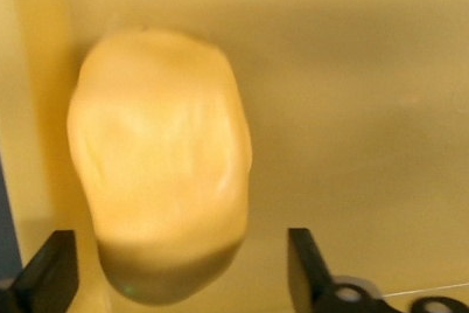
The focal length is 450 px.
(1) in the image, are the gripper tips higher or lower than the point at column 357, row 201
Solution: lower
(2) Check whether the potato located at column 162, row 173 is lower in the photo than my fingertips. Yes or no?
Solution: no
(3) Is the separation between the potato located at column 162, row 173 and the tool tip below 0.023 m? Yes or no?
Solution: no
